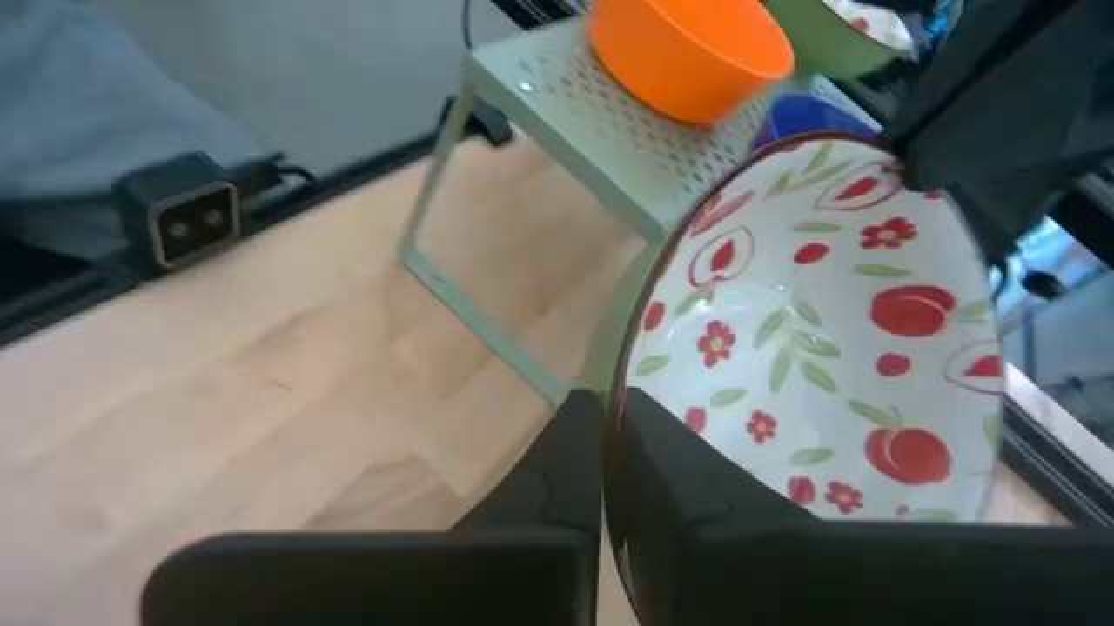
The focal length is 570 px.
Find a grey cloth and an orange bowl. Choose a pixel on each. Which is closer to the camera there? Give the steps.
Grey cloth: at (98, 119), depth ≈ 53.4 cm
Orange bowl: at (693, 53), depth ≈ 26.9 cm
Depths: 26.9 < 53.4
Closer: orange bowl
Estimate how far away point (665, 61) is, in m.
0.278
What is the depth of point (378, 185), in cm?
40.3
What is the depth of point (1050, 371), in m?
2.523
